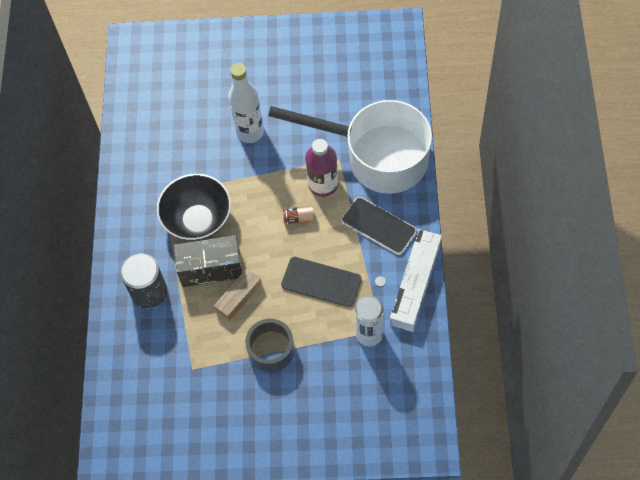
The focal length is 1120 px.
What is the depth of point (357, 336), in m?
2.166
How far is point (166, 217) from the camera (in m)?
2.295
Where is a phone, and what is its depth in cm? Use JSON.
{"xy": [321, 281], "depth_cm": 223.7}
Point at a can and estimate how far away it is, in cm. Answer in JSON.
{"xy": [144, 280], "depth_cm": 214.4}
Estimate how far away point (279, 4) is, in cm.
335.0
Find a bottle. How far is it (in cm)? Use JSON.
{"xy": [321, 169], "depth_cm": 223.1}
